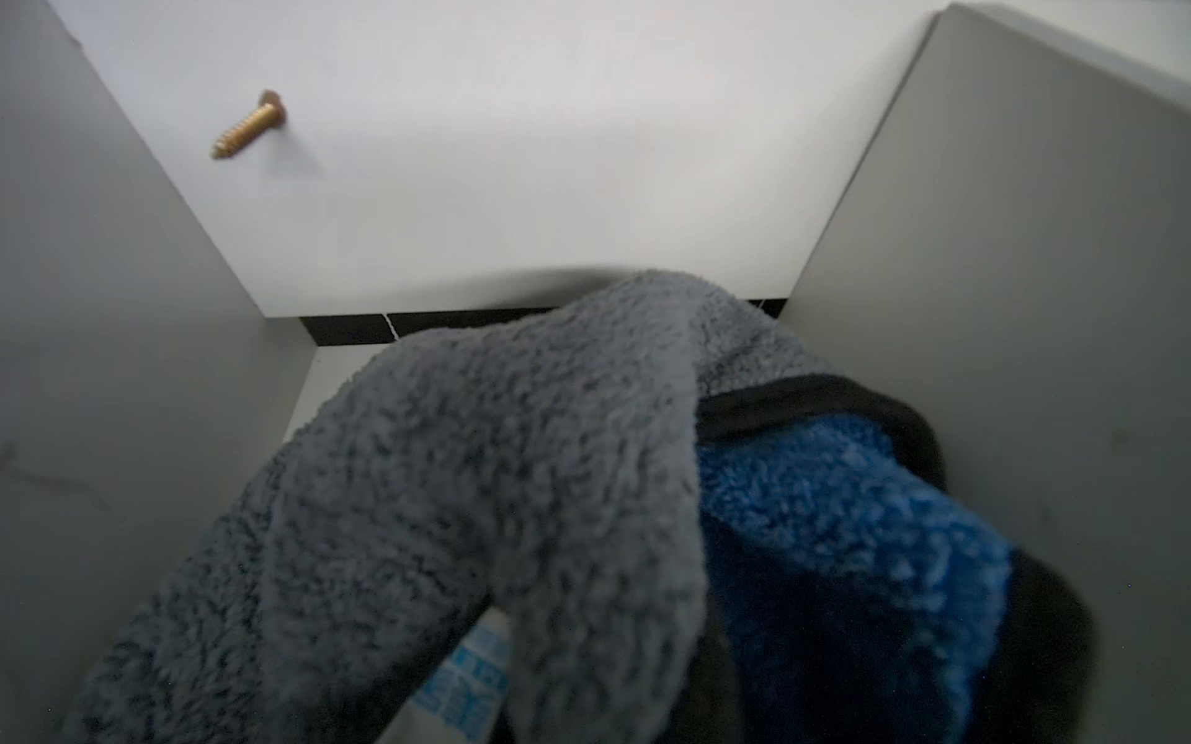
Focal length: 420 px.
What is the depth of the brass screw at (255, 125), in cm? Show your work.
Real span ≈ 1.7 cm
Endpoints: (224, 159), (281, 99)
Span in pixels = √((281 − 224)² + (159 − 99)²) = 83 px
Depth = focal length × real span / span in pixels = 420 × 1.7 / 83 = 8.6 cm
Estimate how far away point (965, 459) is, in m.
0.087
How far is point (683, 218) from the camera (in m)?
0.116
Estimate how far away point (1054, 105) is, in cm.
6.9
